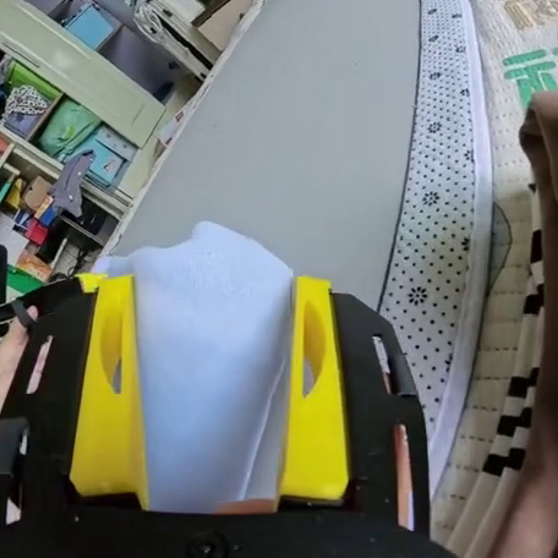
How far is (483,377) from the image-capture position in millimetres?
154

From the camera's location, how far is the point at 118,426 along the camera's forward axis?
6.3 centimetres

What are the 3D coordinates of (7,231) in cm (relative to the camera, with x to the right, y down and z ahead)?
(-193.9, -36.1, 195.8)

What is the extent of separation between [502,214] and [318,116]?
0.804ft

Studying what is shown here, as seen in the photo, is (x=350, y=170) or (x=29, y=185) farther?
(x=29, y=185)

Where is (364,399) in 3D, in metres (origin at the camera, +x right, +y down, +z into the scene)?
(0.021, 0.028, 0.078)

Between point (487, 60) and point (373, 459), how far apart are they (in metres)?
0.338

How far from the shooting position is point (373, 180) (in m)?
0.271

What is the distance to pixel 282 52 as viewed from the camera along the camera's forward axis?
1.794 feet

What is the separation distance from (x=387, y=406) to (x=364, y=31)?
49.3 cm

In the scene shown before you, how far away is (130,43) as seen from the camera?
92.99 inches

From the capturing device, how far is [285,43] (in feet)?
1.825

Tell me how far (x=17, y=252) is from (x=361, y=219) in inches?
102.17

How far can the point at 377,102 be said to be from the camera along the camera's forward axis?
1.030ft

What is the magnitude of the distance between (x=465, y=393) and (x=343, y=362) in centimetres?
11.0

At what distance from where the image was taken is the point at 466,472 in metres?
0.136

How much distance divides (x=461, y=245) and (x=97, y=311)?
0.650ft

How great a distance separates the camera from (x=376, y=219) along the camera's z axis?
251mm

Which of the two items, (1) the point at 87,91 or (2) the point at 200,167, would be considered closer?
(2) the point at 200,167

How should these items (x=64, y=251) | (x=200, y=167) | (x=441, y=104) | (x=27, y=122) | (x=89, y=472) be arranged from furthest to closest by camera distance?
(x=64, y=251)
(x=27, y=122)
(x=200, y=167)
(x=441, y=104)
(x=89, y=472)

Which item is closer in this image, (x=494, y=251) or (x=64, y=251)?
(x=494, y=251)

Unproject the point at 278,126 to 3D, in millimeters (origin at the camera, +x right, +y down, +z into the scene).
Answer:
(4, -193, 415)

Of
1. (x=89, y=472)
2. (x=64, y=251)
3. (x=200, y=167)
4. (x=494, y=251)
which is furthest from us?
(x=64, y=251)
